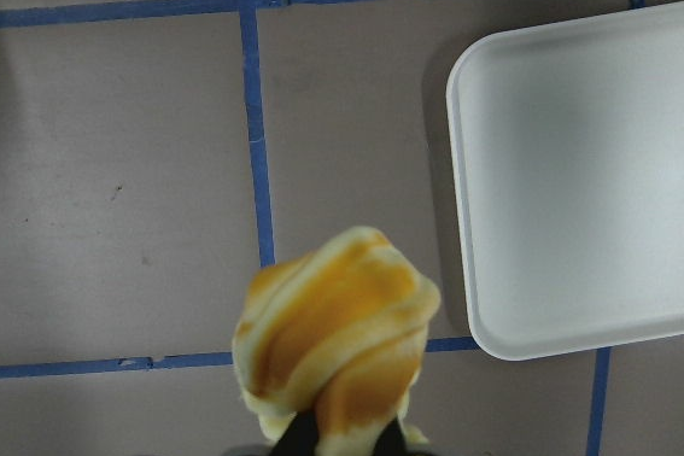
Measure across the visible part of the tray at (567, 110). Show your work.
Real size ≈ 22.4 cm
Opposite edges: (562, 23), (594, 347)
Size in the image = √((594 - 562)² + (347 - 23)²) = 326 px
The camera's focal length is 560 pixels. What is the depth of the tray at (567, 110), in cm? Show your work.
Distance = focal length · real size / size in the image = 560 · 22.4 / 326 = 38.5 cm
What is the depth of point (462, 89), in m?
0.352
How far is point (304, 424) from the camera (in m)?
0.135
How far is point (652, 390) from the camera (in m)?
0.415
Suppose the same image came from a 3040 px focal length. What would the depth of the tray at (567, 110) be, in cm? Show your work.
Distance = focal length · real size / size in the image = 3040 · 22.4 / 326 = 208.9 cm
